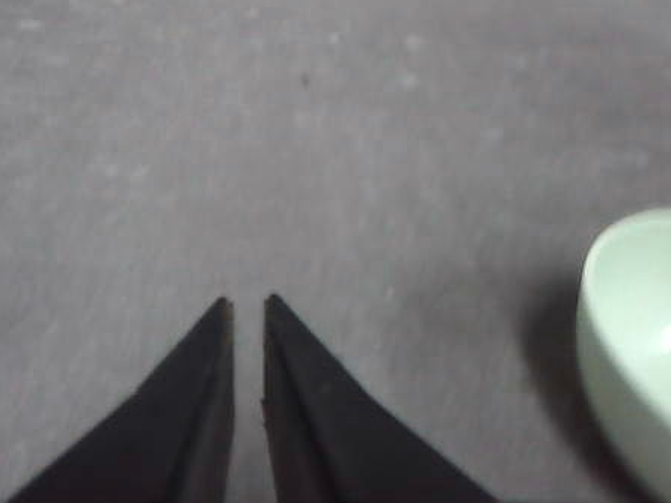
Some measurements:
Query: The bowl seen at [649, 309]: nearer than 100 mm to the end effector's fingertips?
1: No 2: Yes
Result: 1
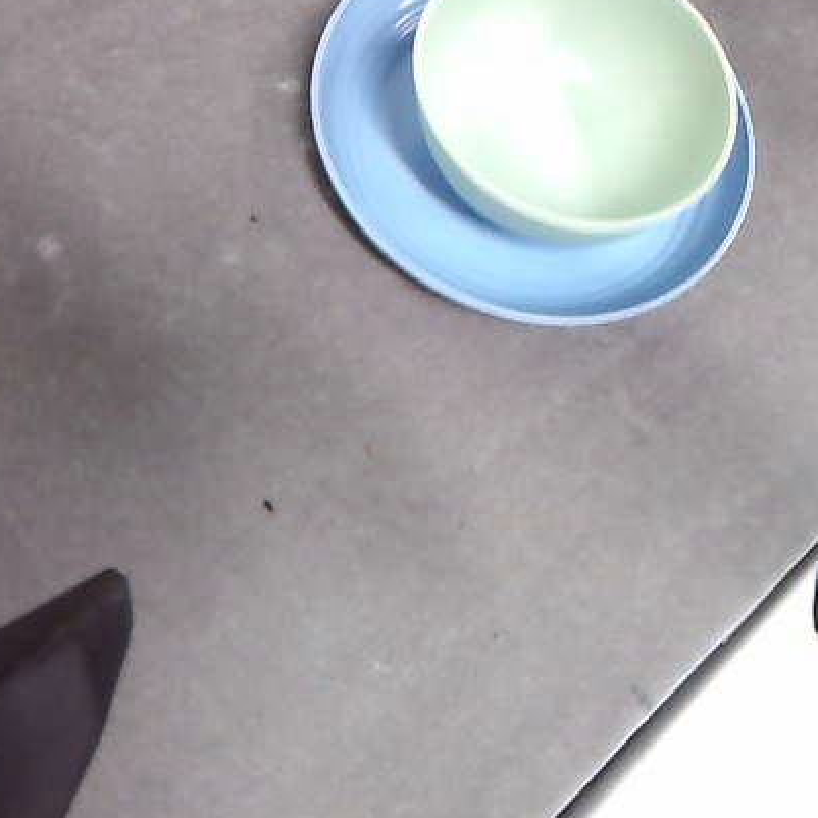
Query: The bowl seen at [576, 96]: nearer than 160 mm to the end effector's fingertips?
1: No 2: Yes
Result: 1
